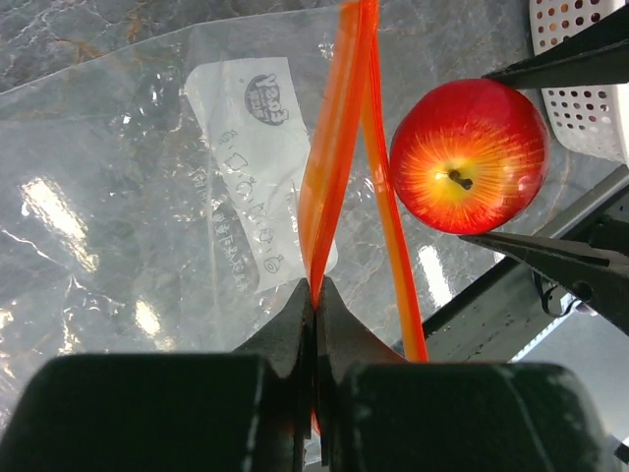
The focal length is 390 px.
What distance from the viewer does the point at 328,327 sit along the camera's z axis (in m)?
0.10

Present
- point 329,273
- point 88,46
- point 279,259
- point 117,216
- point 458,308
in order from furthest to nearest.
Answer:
point 458,308, point 329,273, point 279,259, point 117,216, point 88,46

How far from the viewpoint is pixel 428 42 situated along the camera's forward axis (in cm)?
29.6

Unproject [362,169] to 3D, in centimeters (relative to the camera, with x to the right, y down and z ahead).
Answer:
(3.3, -5.3, 29.8)

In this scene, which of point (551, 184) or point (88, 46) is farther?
point (551, 184)

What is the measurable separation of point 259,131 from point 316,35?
0.07 metres

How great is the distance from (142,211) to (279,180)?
0.301 ft

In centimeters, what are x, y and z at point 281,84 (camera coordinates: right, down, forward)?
(-2.5, -10.2, 25.4)

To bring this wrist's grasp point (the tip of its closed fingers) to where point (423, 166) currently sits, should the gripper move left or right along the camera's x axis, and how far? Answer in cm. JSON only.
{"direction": "right", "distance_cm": 5.3}

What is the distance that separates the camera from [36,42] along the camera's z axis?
0.637ft

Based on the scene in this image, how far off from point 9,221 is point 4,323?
2.37 inches

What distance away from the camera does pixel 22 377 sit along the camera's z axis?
0.23 meters

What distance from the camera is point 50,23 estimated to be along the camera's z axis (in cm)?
19.5

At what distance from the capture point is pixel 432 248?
35.4 cm

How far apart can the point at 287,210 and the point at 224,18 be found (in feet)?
0.42

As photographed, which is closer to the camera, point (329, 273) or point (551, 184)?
point (329, 273)

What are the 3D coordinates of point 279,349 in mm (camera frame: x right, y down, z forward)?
(-9, 24, 82)

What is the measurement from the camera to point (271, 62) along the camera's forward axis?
248 mm

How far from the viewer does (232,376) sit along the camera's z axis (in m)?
0.03

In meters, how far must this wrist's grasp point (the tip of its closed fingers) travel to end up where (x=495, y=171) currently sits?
0.10

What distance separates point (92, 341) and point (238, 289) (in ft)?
0.32

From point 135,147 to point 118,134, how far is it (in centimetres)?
1.1

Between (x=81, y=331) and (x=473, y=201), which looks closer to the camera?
(x=473, y=201)

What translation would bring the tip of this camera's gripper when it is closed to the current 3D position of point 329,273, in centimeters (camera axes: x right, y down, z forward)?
(1.0, 1.0, 16.2)

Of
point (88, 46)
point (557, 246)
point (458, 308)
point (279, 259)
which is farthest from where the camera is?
point (458, 308)

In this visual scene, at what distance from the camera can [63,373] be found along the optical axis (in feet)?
0.11

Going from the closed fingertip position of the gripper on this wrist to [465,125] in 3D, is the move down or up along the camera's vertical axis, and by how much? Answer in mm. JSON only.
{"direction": "up", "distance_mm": 71}
